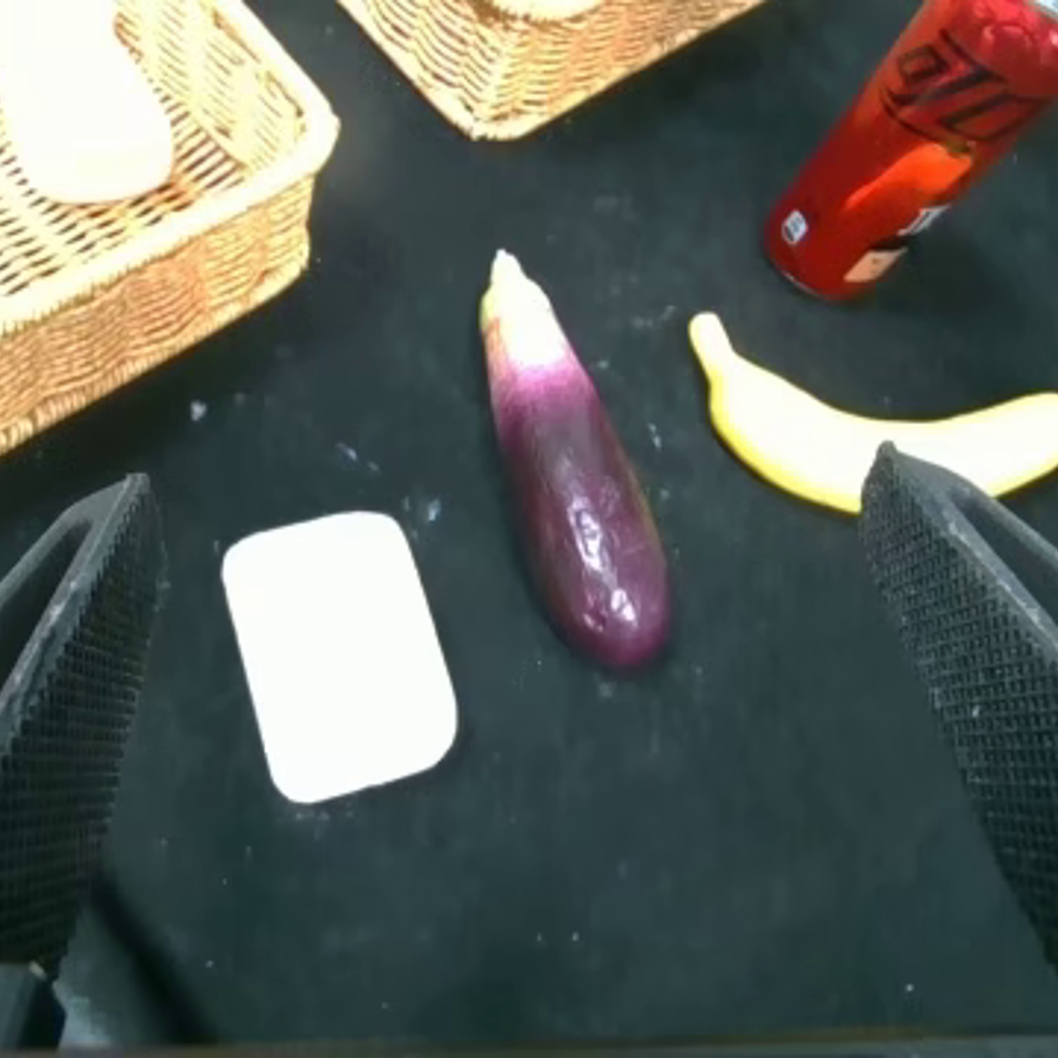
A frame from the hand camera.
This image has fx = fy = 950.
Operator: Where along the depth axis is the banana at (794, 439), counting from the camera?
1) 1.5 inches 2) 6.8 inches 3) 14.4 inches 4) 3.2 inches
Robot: 3
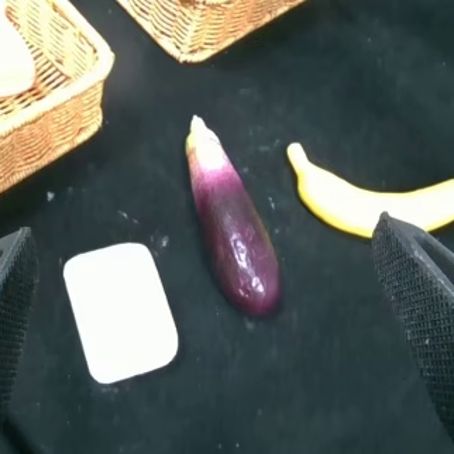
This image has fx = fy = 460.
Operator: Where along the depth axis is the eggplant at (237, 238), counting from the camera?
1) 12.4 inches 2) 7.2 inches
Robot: 1
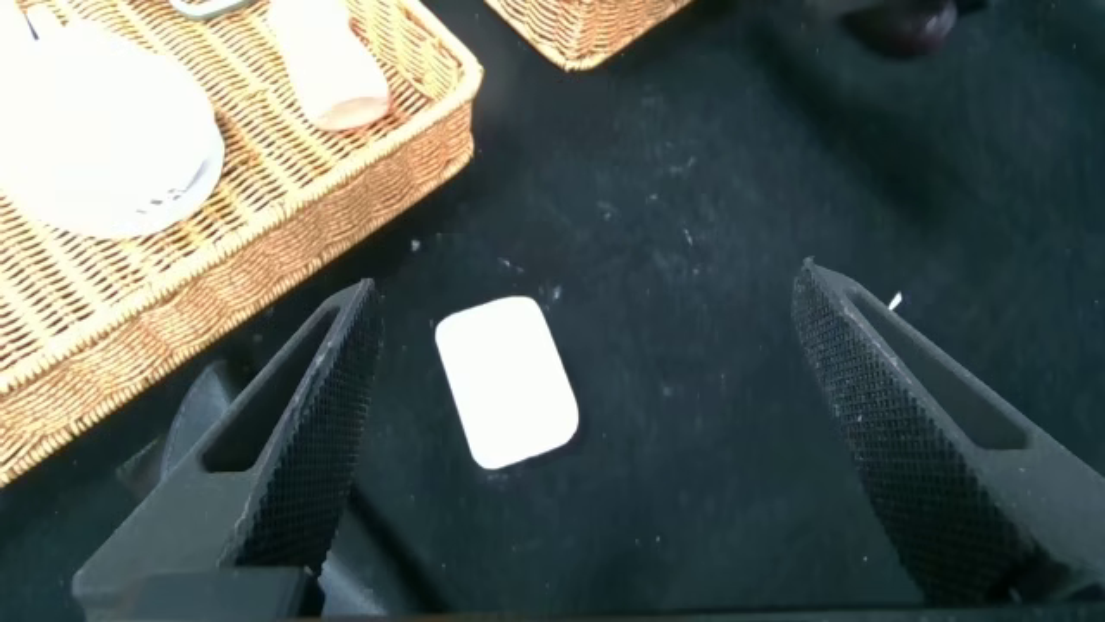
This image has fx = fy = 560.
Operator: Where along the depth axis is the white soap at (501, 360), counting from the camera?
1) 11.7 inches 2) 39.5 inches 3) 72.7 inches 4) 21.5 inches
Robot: 1
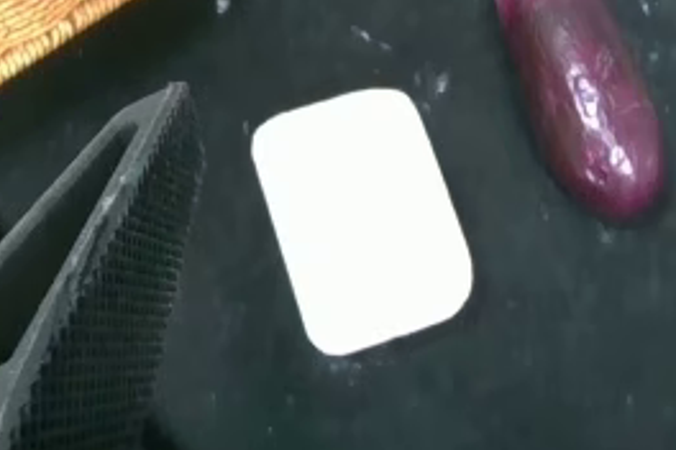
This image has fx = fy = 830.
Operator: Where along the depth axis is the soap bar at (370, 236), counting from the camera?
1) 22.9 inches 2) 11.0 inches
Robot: 2
